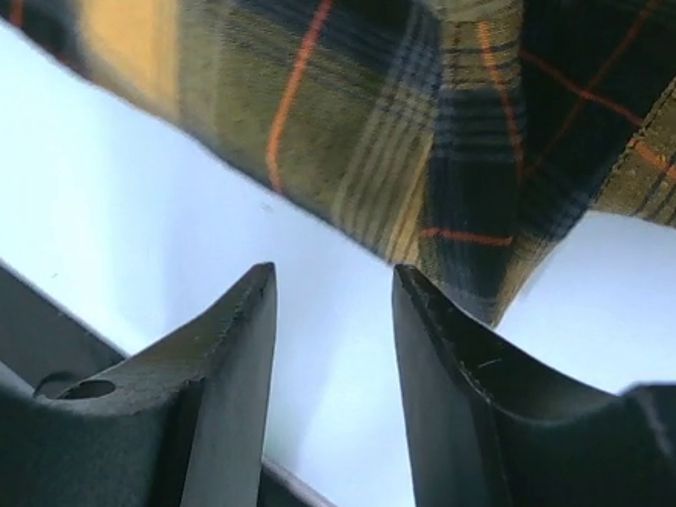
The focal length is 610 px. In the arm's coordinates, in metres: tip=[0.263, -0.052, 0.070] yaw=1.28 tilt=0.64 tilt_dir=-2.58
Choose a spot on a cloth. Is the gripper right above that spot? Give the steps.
Cloth: pixel (466, 40)
Where the gripper would land: (414, 185)
Offset right in the picture: about 0.014 m
Offset up in the picture: about 0.048 m
Picture right, in the arm's axes = (cos(yaw), sin(yaw)) = (cos(1.28), sin(1.28)) = (0.287, 0.958)
Picture up, in the arm's axes = (-sin(yaw), cos(yaw)) = (-0.958, 0.287)
Move = offset right * picture right + offset up * picture up = 0.014 * (0.287, 0.958) + 0.048 * (-0.958, 0.287) = (-0.042, 0.027) m
Target = tip + move = (0.263, -0.052) + (-0.042, 0.027) = (0.221, -0.025) m
Length of the move = sqrt((-0.042)^2 + 0.027^2) = 0.050 m
Lined up (within 0.02 m)? 0.050 >= 0.02, so no
